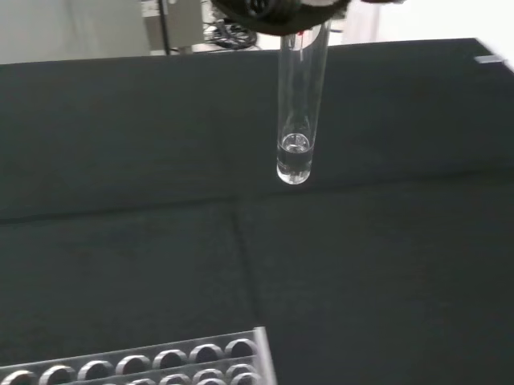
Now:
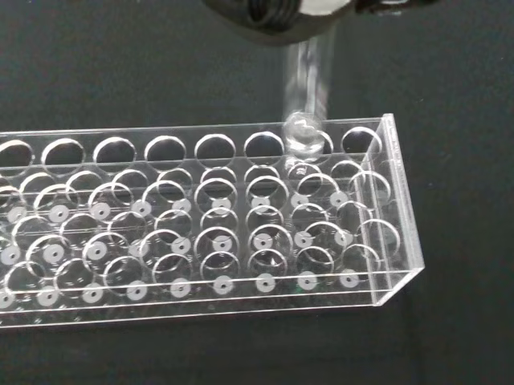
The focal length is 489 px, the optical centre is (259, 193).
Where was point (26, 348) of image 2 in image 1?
out of view
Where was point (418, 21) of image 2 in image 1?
[297, 245]
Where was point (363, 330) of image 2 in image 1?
out of view
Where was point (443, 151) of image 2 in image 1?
[322, 345]
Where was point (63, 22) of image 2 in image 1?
[24, 269]
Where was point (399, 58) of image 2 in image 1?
[285, 274]
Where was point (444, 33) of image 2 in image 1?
[316, 252]
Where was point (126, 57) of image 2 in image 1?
[73, 292]
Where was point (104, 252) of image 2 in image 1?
out of view
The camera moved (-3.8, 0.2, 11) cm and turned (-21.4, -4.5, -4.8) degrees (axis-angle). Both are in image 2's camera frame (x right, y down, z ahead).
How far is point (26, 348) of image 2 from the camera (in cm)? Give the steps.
Same point in image 1: out of view, so can't triangulate
Depth by eye ≈ 26.6 cm
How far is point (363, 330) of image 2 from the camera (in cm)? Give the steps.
Same point in image 1: out of view, so can't triangulate
Depth by eye ≈ 27.4 cm
